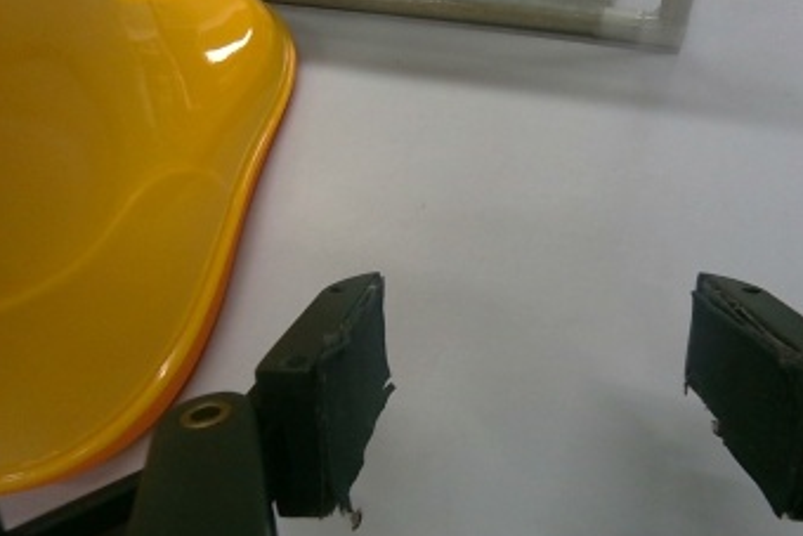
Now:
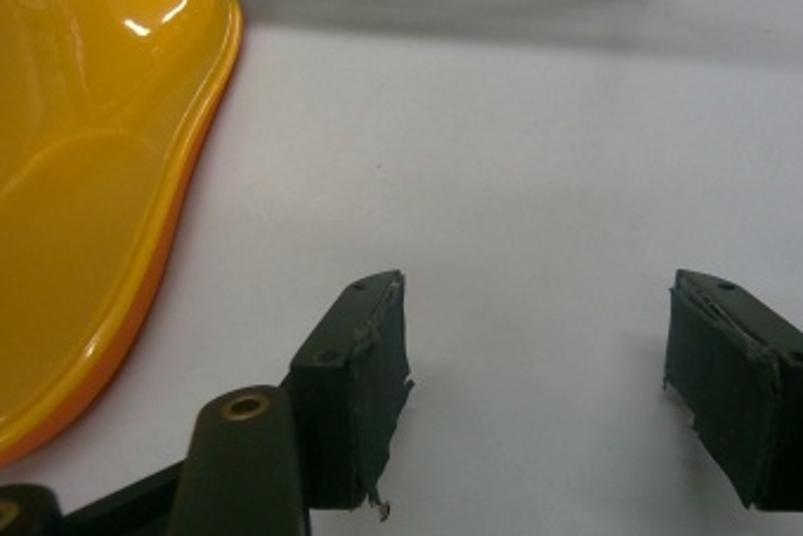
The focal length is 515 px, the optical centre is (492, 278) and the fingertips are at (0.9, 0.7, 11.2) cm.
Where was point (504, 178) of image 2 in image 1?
[540, 219]
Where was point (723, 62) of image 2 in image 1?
[746, 121]
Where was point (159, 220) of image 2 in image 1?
[224, 250]
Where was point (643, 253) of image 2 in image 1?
[667, 282]
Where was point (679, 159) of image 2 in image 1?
[703, 205]
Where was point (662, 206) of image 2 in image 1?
[686, 245]
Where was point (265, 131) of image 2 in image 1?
[317, 166]
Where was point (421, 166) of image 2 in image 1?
[463, 206]
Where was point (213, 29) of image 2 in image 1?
[271, 65]
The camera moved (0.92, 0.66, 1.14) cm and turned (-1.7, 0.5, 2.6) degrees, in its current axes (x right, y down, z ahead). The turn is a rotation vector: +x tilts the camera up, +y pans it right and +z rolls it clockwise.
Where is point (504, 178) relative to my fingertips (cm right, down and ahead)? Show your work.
In image 1: (540, 219)
Lens distortion: small
Corrected for the turn = (540, 219) rotated by (1.7, -0.5, -2.6) degrees = (533, 201)
Shift in x = 533 - 504 = 29 px
Pixels from centre = 533 - 492 = 41 px
Depth = (focal length × move right - pixels from centre × move ahead) / shift = (515 × 0.92 - 41 × 1.14) / 29 = (473.8 - 46.74) / 29 = 427.06 / 29 = 14.7 cm
Right of the camera = (x - centre x) × depth / focal length = (504 - 492) × 14.7 / 515 = 0.3 cm
Down from the camera = (y - centre y) × depth / focal length = (178 - 278) × 14.7 / 515 = -2.9 cm
From the fingertips = (right, down, depth) - fingertips = (0.3, -2.9, 14.7) - (0.9, 0.7, 11.2) = (-0.6, -3.6, 3.5) cm
Between the fingers? no
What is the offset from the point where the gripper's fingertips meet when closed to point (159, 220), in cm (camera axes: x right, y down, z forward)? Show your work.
In image 1: (224, 250)
Lens distortion: small
Corrected for the turn = (224, 250) rotated by (1.7, -0.5, -2.6) degrees = (216, 247)
Shift in x = 216 - 159 = 57 px
Pixels from centre = 216 - 492 = -276 px
Depth = (focal length × move right - pixels from centre × move ahead) / shift = (515 × 0.92 - (-276) × 1.14) / 57 = (473.8 - (-314.64)) / 57 = 788.44 / 57 = 13.8 cm
Right of the camera = (x - centre x) × depth / focal length = (159 - 492) × 13.8 / 515 = -8.9 cm
Down from the camera = (y - centre y) × depth / focal length = (220 - 278) × 13.8 / 515 = -1.6 cm
From the fingertips = (right, down, depth) - fingertips = (-8.9, -1.6, 13.8) - (0.9, 0.7, 11.2) = (-9.8, -2.3, 2.6) cm
Between the fingers? no
